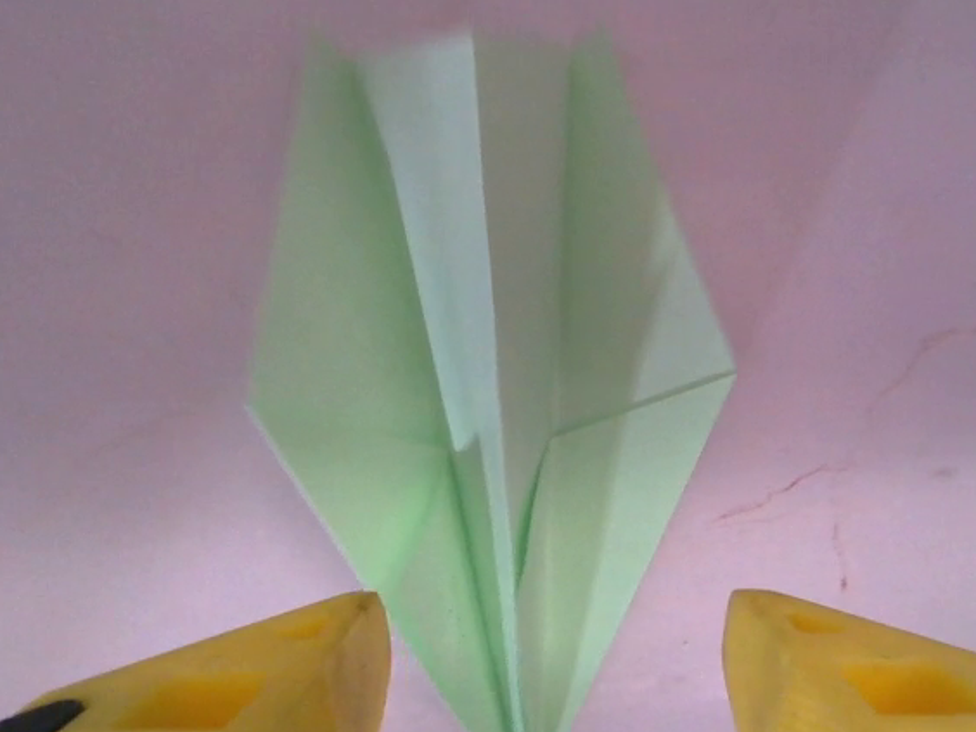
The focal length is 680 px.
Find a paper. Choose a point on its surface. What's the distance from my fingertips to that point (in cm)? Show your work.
Where the fingertips would meet: at (555, 626), depth ≈ 9.4 cm
Paper: at (492, 378), depth ≈ 17.5 cm
Forward = object depth - fingertip depth = 17.5 - 9.4 = 8.1 cm
Right of the fingertips ≈ -1.5 cm
Down from the fingertips ≈ -3.4 cm
Total distance = √(forward² + right² + down²) = √(8.1² + (-1.5)² + (-3.4)²) = 8.9 cm
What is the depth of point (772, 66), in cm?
19.8
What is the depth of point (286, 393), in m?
0.181
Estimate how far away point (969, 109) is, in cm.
20.7
